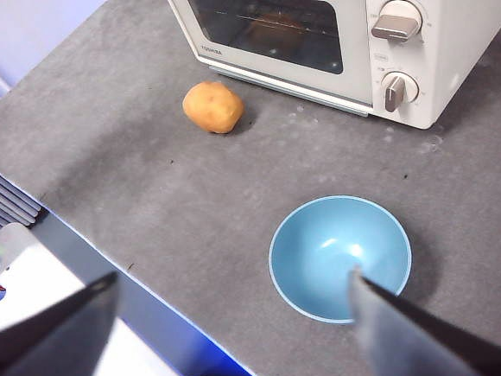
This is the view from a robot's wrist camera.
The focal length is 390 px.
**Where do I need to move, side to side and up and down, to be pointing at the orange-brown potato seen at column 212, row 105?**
The offset is 2.7 cm to the left and 1.2 cm up.

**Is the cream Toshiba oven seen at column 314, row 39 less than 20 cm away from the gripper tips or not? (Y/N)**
N.

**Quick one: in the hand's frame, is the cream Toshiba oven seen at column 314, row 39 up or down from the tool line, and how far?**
For the arm to point straight at the cream Toshiba oven seen at column 314, row 39, its up/down shift in the gripper's own frame is 8.7 cm up.

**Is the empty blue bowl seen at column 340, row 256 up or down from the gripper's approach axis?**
In the tool frame, pointing straight at the empty blue bowl seen at column 340, row 256 requires the gripper to move down.

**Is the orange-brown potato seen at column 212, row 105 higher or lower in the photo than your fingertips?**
The orange-brown potato seen at column 212, row 105 is higher in the photo.

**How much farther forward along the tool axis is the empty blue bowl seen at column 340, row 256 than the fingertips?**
23.6 cm or so.

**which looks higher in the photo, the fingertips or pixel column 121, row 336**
The fingertips are higher in the photo.

